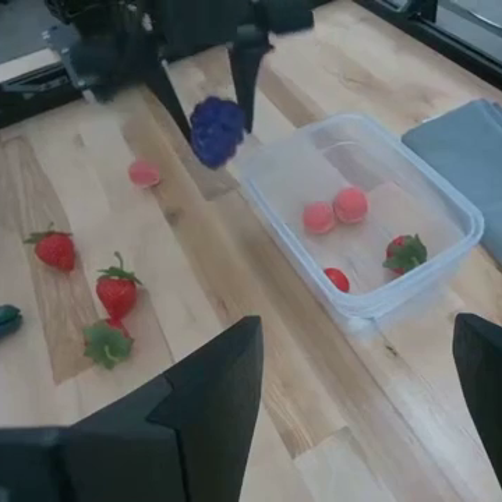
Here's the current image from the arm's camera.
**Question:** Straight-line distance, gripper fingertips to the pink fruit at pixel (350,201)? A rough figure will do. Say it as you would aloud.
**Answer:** Three hundred nine millimetres

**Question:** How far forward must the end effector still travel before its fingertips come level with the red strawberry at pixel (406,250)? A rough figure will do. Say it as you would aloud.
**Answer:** Two hundred forty-six millimetres

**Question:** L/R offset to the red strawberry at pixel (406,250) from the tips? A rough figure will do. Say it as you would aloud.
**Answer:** Sixty millimetres to the right

